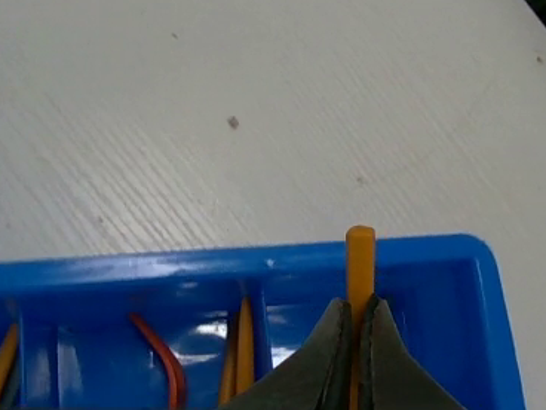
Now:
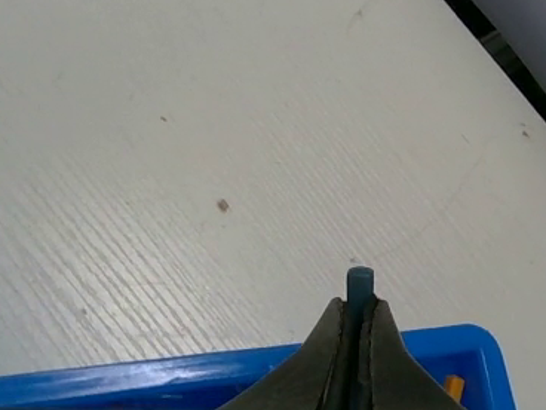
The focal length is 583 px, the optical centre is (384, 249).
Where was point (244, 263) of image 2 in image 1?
[253, 179]
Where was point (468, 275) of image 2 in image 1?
[474, 198]
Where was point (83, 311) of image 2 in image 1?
[100, 219]
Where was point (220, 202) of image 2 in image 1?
[230, 120]
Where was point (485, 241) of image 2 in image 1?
[493, 165]
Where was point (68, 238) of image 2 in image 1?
[85, 150]
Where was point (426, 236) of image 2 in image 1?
[433, 159]
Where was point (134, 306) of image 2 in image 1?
[147, 216]
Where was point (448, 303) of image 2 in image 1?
[453, 225]
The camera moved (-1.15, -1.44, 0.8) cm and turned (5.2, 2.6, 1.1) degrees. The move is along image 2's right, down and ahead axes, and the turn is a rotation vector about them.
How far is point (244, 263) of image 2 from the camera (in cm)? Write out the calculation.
Same point in image 1: (253, 179)
Lens distortion: small
Without the rotation = (253, 179) rotated by (-5.2, -2.6, -1.1) degrees = (225, 235)
Parallax in y = 235 - 263 = -28 px
Pixels from centre = 235 - 249 = -14 px
Depth = (focal length * move down - pixels from centre * move ahead) / parallax = (583 * (-1.44) - (-14) * 0.8) / (-28) = (-839.52 - (-11.2)) / (-28) = -828.32 / (-28) = 29.6 cm
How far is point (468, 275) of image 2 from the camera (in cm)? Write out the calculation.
Same point in image 1: (474, 198)
Lens distortion: small
Without the rotation = (474, 198) rotated by (-5.2, -2.6, -1.1) degrees = (446, 250)
Parallax in y = 250 - 275 = -25 px
Pixels from centre = 250 - 249 = 1 px
Depth = (focal length * move down - pixels from centre * move ahead) / parallax = (583 * (-1.44) - 1 * 0.8) / (-25) = (-839.52 - 0.8) / (-25) = -840.32 / (-25) = 33.6 cm
